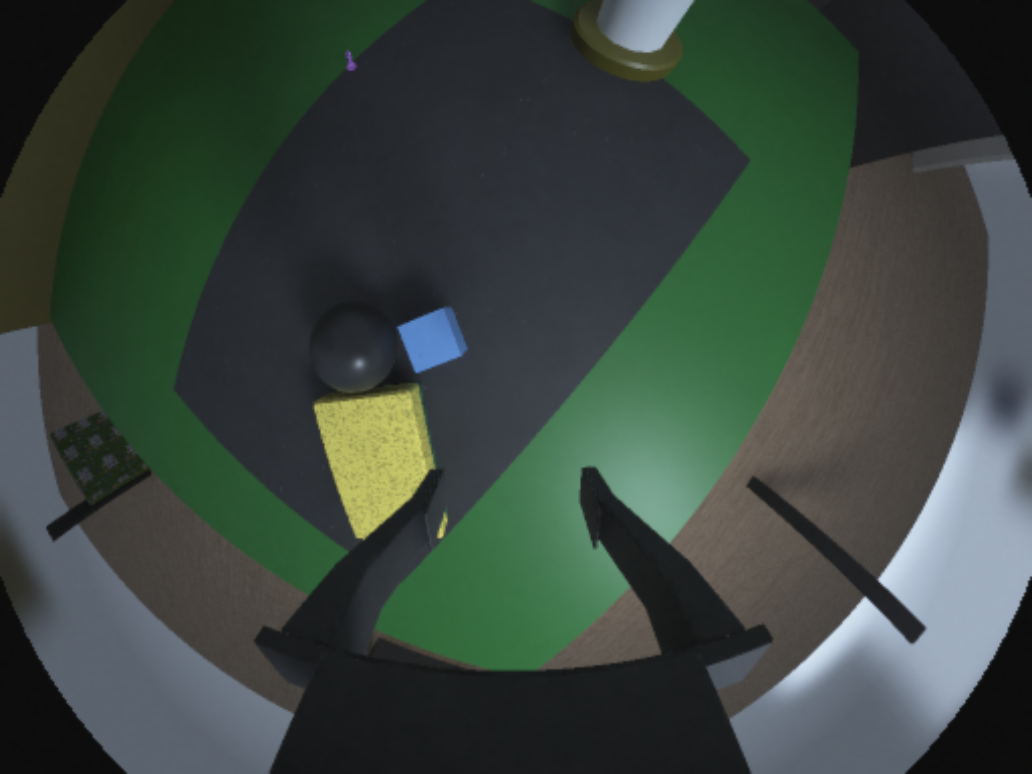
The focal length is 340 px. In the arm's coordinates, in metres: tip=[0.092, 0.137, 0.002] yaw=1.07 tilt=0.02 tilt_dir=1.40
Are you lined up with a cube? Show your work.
Cube: pixel (432, 339)
Going straight down, the gripper lands at: (511, 413)
Offset right in the image ≈ -0.044 m
Offset up in the image ≈ 0.056 m
Image right, in the arm's axes = (cos(yaw), sin(yaw)) = (cos(1.07), sin(1.07)) = (0.480, 0.877)
Image up, in the arm's axes = (-sin(yaw), cos(yaw)) = (-0.877, 0.480)
Move = offset right × image right + offset up × image up = -0.044 × (0.480, 0.877) + 0.056 × (-0.877, 0.480) = (-0.070, -0.012) m
Goal = tip + move = (0.092, 0.137) + (-0.070, -0.012) = (0.022, 0.125) m
Length of the move = √((-0.070)² + (-0.012)²) = 0.071 m
Lined up (within 0.02 m)? 0.071 ≥ 0.02, so no
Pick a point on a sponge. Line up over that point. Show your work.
Sponge: pixel (375, 450)
Going straight down, the gripper lands at: (511, 413)
Offset right in the image ≈ -0.090 m
Offset up in the image ≈ -0.015 m
Image right, in the arm's axes = (cos(yaw), sin(yaw)) = (cos(1.07), sin(1.07)) = (0.480, 0.877)
Image up, in the arm's axes = (-sin(yaw), cos(yaw)) = (-0.877, 0.480)
Move = offset right × image right + offset up × image up = -0.090 × (0.480, 0.877) + (-0.015) × (-0.877, 0.480) = (-0.030, -0.086) m
Goal = tip + move = (0.092, 0.137) + (-0.030, -0.086) = (0.062, 0.051) m
Length of the move = √((-0.030)² + (-0.086)²) = 0.091 m
Lined up already (within 0.02 m)? 0.091 ≥ 0.02, so no
